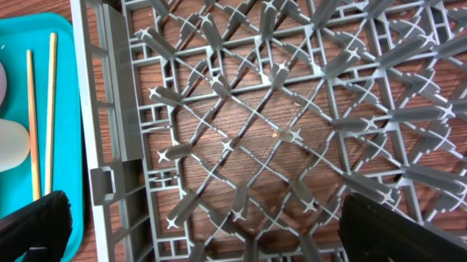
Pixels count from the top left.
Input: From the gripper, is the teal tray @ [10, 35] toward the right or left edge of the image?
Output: left
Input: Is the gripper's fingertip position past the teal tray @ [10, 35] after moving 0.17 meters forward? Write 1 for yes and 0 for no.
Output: 0
